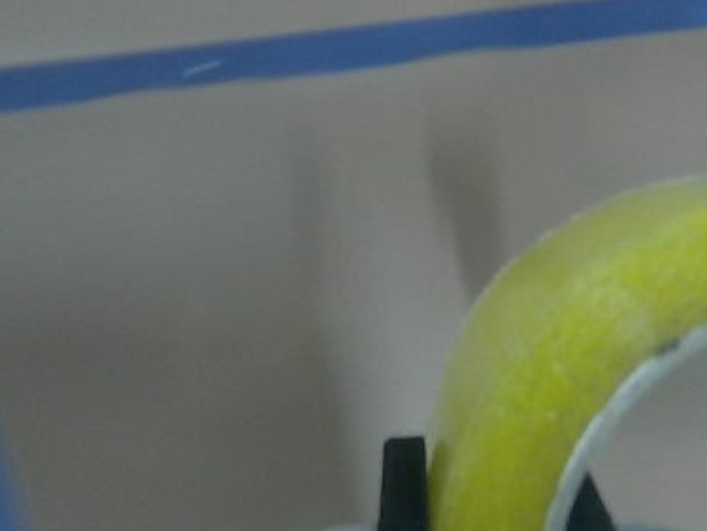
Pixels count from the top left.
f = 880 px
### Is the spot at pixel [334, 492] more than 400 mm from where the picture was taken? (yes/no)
no

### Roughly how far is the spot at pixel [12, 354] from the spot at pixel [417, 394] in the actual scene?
97 mm

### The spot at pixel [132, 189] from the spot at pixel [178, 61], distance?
31 mm

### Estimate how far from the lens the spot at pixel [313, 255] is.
212 mm

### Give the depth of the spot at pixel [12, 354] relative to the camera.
214 mm

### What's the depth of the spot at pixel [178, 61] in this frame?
202 mm

